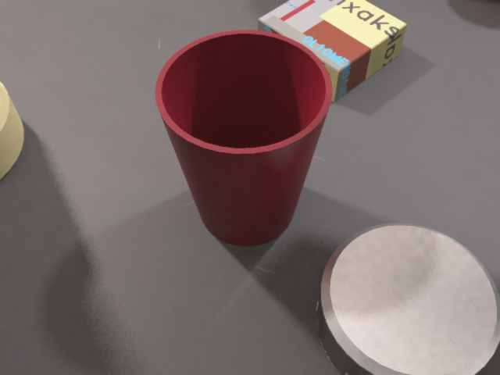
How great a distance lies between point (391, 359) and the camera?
0.246 metres

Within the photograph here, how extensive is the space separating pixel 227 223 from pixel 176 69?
0.274ft

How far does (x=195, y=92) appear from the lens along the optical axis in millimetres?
295

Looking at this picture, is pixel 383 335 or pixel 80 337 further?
pixel 80 337

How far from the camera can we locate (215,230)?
316 mm

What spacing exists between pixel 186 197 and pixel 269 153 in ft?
0.380

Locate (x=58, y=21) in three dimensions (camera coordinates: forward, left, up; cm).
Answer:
(44.6, 15.2, 13.2)

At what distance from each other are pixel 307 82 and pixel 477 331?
14.2 centimetres

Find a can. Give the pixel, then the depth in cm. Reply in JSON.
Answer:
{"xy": [407, 305], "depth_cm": 26.1}

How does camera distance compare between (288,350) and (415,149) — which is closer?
(288,350)

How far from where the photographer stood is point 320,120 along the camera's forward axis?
0.246 metres

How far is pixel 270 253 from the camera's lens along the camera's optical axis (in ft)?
1.044

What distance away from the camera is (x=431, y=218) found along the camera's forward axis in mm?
331

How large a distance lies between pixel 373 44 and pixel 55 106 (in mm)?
223

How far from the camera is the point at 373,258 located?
0.905 feet

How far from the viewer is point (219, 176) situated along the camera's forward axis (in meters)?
0.255

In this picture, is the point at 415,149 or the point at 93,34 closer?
the point at 415,149

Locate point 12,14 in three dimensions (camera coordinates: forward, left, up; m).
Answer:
(0.452, 0.192, 0.139)
